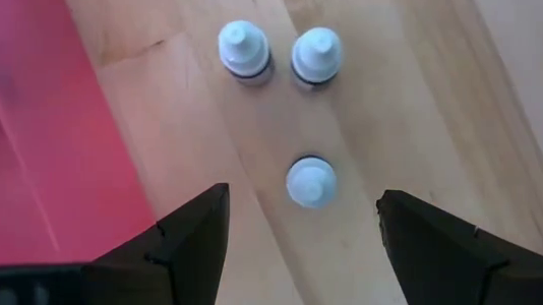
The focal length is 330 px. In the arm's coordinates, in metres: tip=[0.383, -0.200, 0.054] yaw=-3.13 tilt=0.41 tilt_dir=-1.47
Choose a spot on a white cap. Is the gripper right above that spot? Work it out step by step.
White cap: pixel (310, 176)
Going straight down, the gripper lands at: (308, 199)
Gap right in the image ≈ 0.001 m
Gap up in the image ≈ 0.008 m
Image right, in the arm's axes = (cos(yaw), sin(yaw)) = (cos(-3.13), sin(-3.13)) = (-1.000, -0.012)
Image up, in the arm's axes = (-sin(yaw), cos(yaw)) = (0.012, -1.000)
Move = gap right × image right + gap up × image up = 0.001 × (-1.000, -0.012) + 0.008 × (0.012, -1.000) = (-0.001, -0.008) m
Goal = tip + move = (0.383, -0.200) + (-0.001, -0.008) = (0.382, -0.208) m
Length of the move = √((-0.001)² + (-0.008)²) = 0.008 m
Lined up (within 0.02 m)? 0.008 < 0.02, so yes
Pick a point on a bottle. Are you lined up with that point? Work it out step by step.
Bottle: pixel (317, 52)
Going straight down, the gripper lands at: (308, 199)
Gap right in the image ≈ 0.003 m
Gap up in the image ≈ 0.047 m
Image right, in the arm's axes = (cos(yaw), sin(yaw)) = (cos(-3.13), sin(-3.13)) = (-1.000, -0.012)
Image up, in the arm's axes = (-sin(yaw), cos(yaw)) = (0.012, -1.000)
Move = gap right × image right + gap up × image up = 0.003 × (-1.000, -0.012) + 0.047 × (0.012, -1.000) = (-0.002, -0.047) m
Goal = tip + move = (0.383, -0.200) + (-0.002, -0.047) = (0.381, -0.247) m
Length of the move = √((-0.002)² + (-0.047)²) = 0.047 m
Lined up (within 0.02 m)? 0.047 ≥ 0.02, so no
